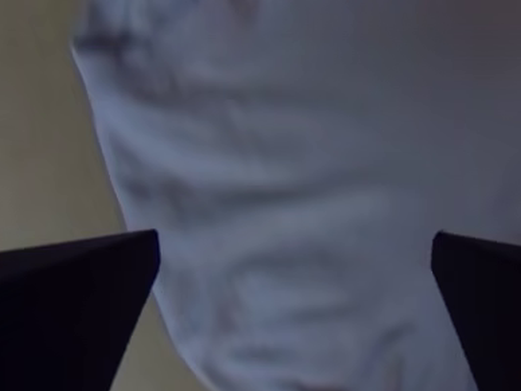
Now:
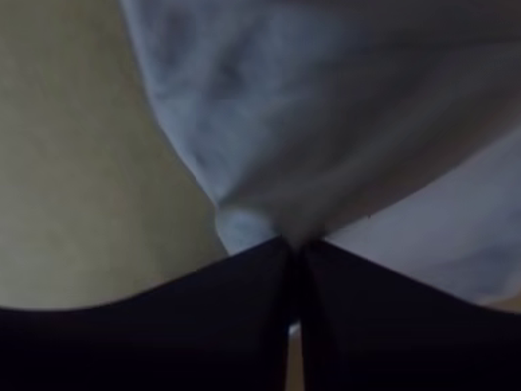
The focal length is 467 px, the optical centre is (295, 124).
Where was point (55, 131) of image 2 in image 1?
hidden
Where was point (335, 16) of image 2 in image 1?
[304, 259]
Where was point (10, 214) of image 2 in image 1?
out of view
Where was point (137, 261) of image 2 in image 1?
out of view
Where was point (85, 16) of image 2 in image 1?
hidden
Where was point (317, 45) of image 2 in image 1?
[293, 282]
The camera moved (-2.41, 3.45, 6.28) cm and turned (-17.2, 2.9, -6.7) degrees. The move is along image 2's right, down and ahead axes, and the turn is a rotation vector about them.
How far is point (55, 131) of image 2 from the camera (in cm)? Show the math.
Same point in image 1: hidden, so can't triangulate
Depth ≈ 14.3 cm
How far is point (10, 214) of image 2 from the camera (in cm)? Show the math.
Same point in image 1: out of view, so can't triangulate
Depth ≈ 14.2 cm
